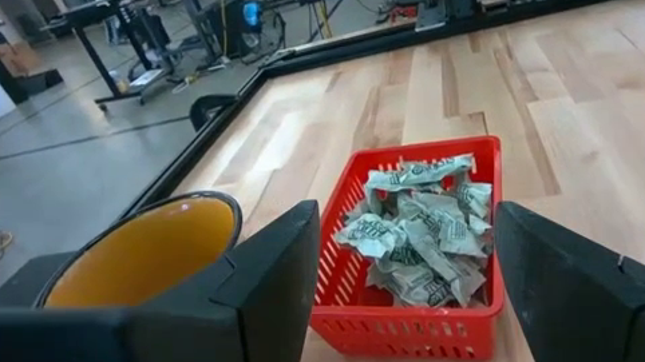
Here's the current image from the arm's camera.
Prompt: Is the sachets at 419,227 positioned to the left or right of the gripper in this frame?
Response: Easy: right.

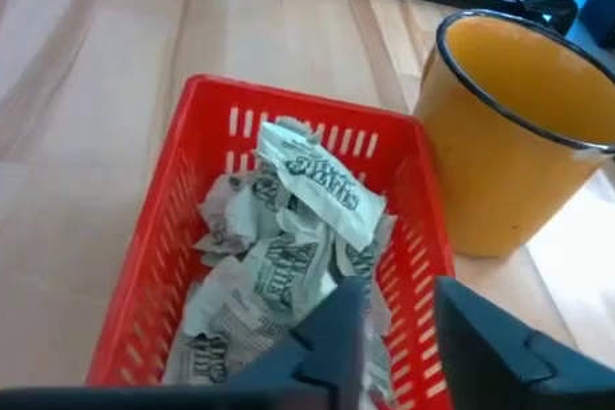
Prompt: Is the amber cup positioned to the left or right of the gripper in this frame?
Response: Easy: right.

